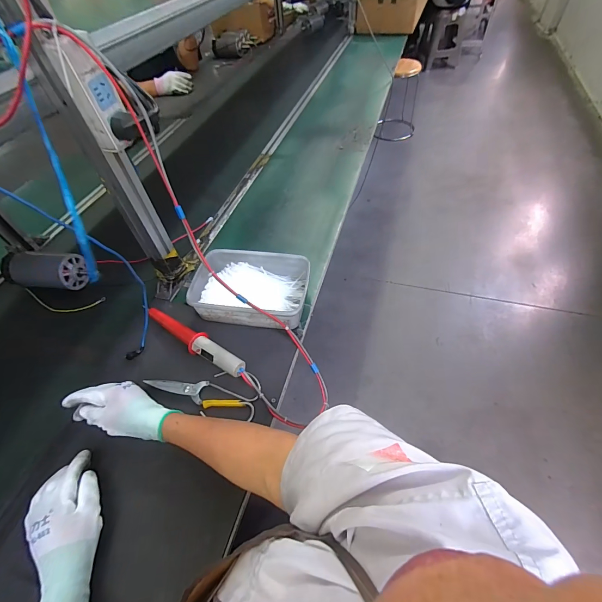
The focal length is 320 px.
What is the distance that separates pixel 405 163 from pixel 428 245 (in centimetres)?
89.2

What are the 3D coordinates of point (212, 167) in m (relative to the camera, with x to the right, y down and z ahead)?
(-0.283, -0.423, 1.004)

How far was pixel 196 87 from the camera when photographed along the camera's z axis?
1480 mm

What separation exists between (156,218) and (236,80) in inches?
51.03

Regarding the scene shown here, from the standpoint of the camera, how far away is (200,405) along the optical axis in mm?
537

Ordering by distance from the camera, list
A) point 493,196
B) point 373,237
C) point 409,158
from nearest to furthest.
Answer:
point 373,237
point 493,196
point 409,158

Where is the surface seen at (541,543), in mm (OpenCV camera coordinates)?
(124, 125, 162)

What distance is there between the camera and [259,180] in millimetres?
949

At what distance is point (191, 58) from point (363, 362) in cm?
173.0

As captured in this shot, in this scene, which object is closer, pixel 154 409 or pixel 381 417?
pixel 154 409

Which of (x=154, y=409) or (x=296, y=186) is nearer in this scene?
(x=154, y=409)

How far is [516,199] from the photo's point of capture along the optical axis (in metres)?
2.023

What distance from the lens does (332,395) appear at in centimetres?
125.0

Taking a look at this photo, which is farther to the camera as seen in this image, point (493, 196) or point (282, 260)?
point (493, 196)

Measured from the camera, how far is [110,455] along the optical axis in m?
0.486

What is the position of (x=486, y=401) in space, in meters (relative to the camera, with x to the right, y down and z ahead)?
(0.718, 0.389, 1.224)

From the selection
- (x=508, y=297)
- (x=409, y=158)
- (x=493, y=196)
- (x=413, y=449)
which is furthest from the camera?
(x=409, y=158)

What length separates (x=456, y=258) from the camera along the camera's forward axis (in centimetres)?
167.1

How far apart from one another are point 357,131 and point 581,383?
4.156ft

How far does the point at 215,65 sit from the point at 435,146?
170.1 centimetres

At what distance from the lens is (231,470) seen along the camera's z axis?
0.421 metres

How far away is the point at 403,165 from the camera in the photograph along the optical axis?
2282 millimetres

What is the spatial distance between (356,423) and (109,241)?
2.977 ft
